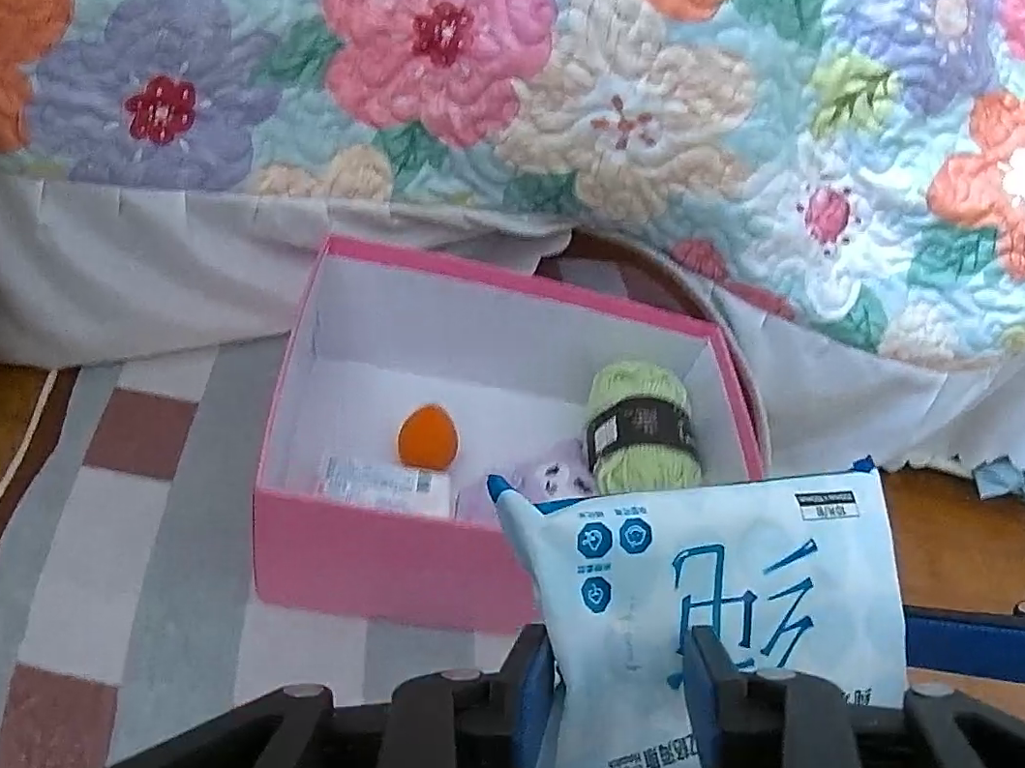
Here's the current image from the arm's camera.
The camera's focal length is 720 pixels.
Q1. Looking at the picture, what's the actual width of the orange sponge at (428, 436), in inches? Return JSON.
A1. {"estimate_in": 1.5}

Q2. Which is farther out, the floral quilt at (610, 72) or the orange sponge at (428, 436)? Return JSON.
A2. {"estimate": "orange sponge"}

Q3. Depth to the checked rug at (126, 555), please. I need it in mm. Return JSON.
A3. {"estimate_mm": 342}

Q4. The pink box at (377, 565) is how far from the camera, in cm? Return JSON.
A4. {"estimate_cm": 34.5}

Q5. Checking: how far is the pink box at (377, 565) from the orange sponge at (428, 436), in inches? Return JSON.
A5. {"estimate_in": 4.7}

